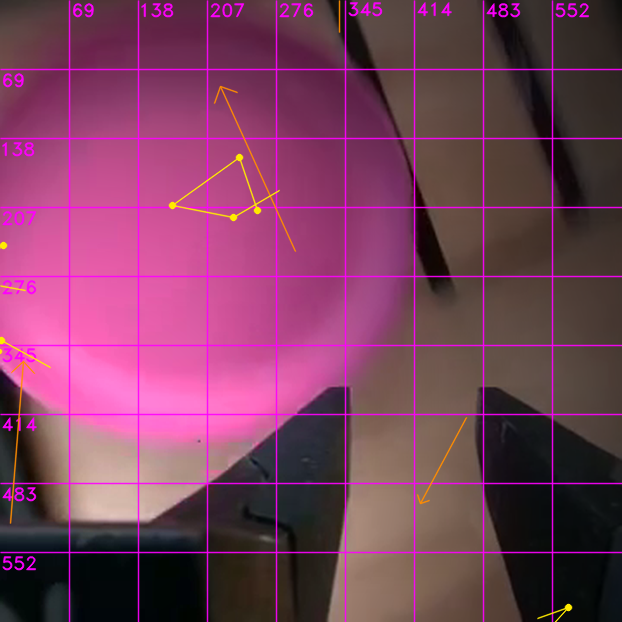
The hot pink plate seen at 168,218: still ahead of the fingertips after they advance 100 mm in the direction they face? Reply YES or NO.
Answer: YES.
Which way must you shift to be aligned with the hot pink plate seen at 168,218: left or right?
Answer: Left.
